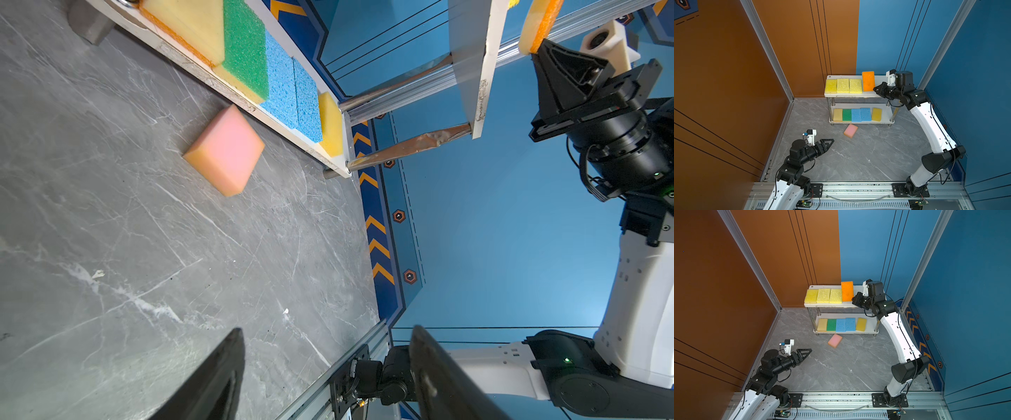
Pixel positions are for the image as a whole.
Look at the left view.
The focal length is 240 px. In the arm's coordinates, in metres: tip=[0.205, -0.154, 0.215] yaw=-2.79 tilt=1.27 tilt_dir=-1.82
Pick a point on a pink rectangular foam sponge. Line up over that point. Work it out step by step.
Pink rectangular foam sponge: pixel (227, 149)
Going straight down, the gripper lands at: (90, 335)
Error right in the image ≈ 0.058 m
Error up in the image ≈ 0.197 m
Image right, in the arm's axes = (cos(yaw), sin(yaw)) = (cos(-2.79), sin(-2.79)) = (-0.939, -0.344)
Image up, in the arm's axes = (-sin(yaw), cos(yaw)) = (0.344, -0.939)
Move = error right × image right + error up × image up = 0.058 × (-0.939, -0.344) + 0.197 × (0.344, -0.939) = (0.013, -0.205) m
Goal = tip + move = (0.205, -0.154) + (0.013, -0.205) = (0.218, -0.359) m
Length of the move = √(0.013² + (-0.205)²) = 0.205 m
Lined up before the move (within 0.02 m)? 0.205 ≥ 0.02, so no
